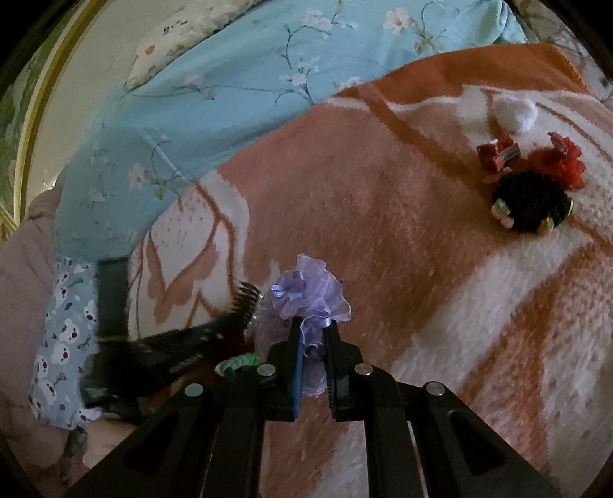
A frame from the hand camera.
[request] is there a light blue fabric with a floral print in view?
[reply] Yes, at the top left.
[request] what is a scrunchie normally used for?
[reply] It's used to tie back hair, such as in a ponytail or bun.
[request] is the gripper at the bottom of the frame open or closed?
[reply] Its jaws are nearly closed, with only a narrow gap between the tips.
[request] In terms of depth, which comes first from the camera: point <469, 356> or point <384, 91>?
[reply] Point <469, 356>.
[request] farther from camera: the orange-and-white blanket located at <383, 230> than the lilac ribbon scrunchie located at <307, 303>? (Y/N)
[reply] Y.
